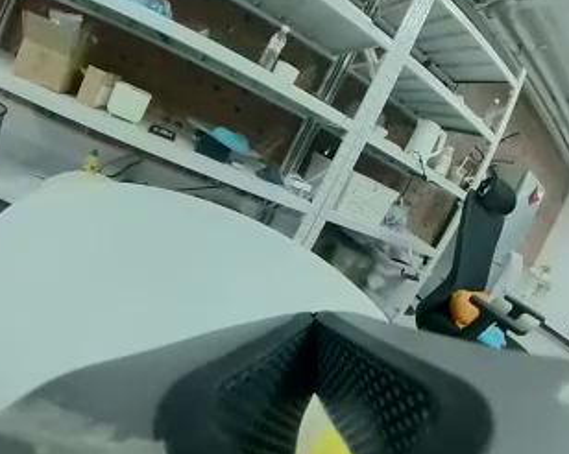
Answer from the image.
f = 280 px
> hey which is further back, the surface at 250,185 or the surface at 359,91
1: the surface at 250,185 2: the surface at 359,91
2
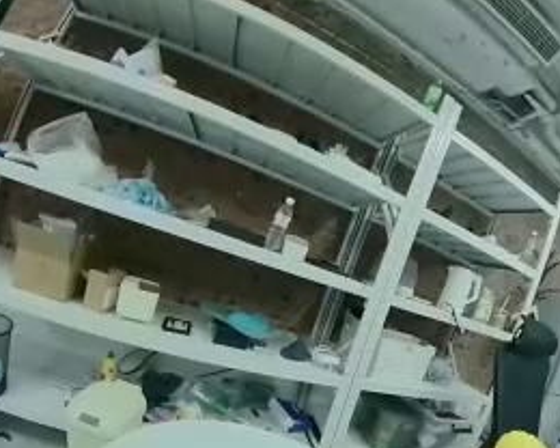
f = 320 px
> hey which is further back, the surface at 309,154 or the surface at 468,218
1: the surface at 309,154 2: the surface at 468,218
2
